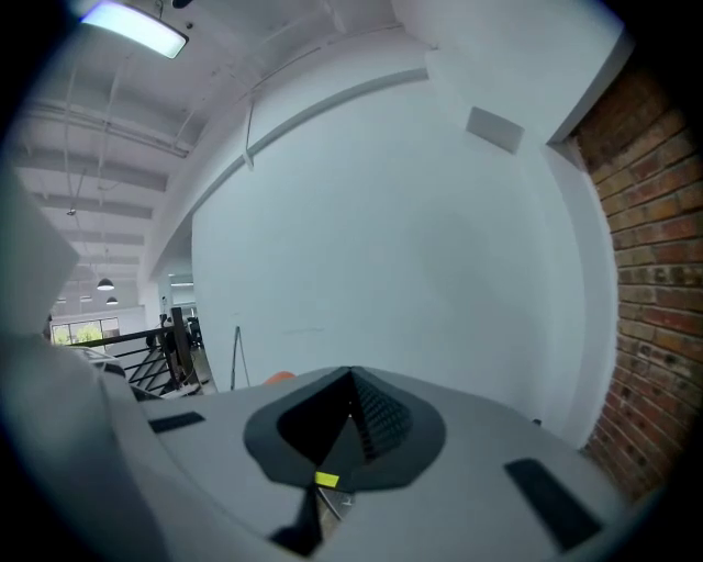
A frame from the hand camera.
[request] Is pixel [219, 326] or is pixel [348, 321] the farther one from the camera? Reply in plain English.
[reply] Pixel [219, 326] is more distant.
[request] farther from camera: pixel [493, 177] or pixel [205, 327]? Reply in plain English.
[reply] Pixel [205, 327], it's more distant.
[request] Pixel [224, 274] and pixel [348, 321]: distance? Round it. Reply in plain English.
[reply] Roughly 37 inches in a straight line.
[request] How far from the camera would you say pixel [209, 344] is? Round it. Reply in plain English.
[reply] The camera is 44 inches from pixel [209, 344].
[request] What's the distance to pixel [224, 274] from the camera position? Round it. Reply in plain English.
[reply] Somewhere near 38 inches.
